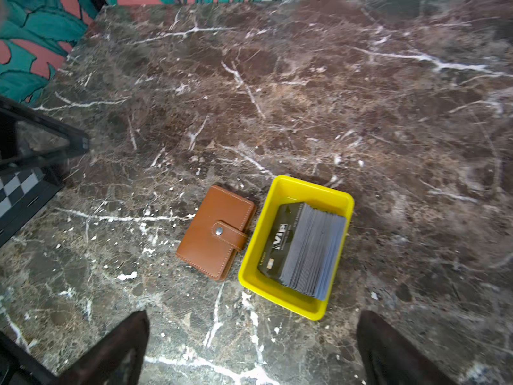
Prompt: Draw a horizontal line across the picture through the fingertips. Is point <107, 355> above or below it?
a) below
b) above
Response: a

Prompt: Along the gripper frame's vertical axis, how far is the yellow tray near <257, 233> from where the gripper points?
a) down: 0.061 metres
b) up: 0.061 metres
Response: a

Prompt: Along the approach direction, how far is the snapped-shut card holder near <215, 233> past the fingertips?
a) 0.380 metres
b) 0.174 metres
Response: b

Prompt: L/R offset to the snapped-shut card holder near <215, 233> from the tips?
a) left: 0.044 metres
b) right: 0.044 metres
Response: a

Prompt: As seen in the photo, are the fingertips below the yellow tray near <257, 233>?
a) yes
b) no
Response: a

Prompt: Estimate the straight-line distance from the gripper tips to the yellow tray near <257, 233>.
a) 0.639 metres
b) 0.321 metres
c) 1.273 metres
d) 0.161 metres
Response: d

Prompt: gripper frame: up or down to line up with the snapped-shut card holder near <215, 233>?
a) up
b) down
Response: b

